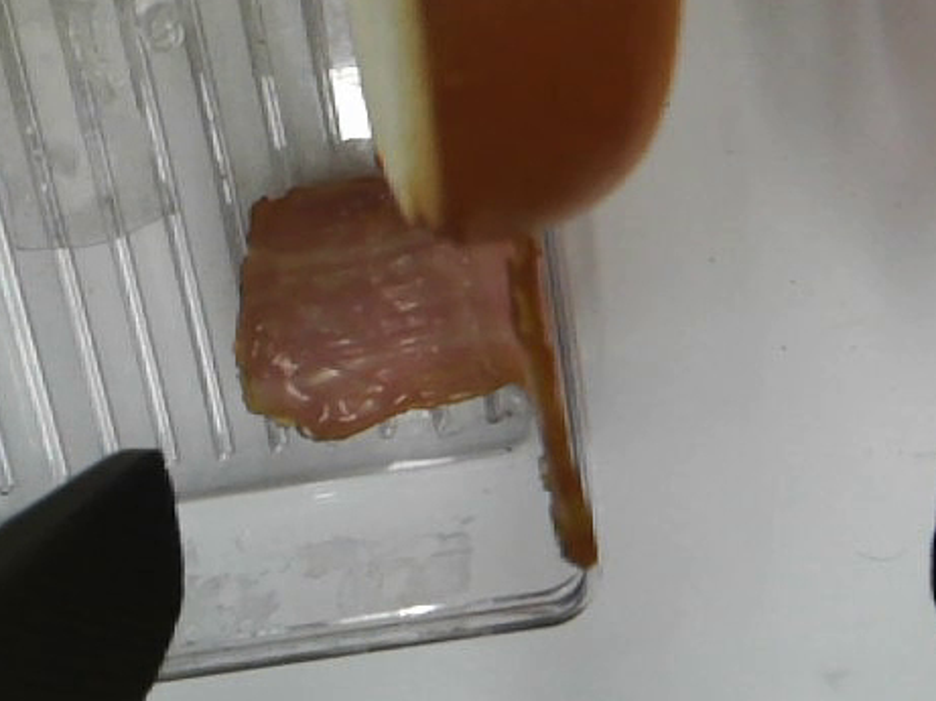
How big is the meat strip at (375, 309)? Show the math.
Real span ≈ 4.6 cm
Edges: (364, 175), (385, 422)
Apparent span = sqrt((385 - 364)^2 + (422 - 175)^2) = 248 px
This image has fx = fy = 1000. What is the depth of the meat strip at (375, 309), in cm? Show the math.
Distance from the camera = focal length * real span / apparent span = 1000 * 4.6 / 248 = 18.5 cm
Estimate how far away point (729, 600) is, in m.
0.22
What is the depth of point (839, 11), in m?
0.19
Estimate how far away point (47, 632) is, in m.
0.09
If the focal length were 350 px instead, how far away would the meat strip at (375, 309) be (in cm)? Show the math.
Distance from the camera = focal length * real span / apparent span = 350 * 4.6 / 248 = 6.5 cm
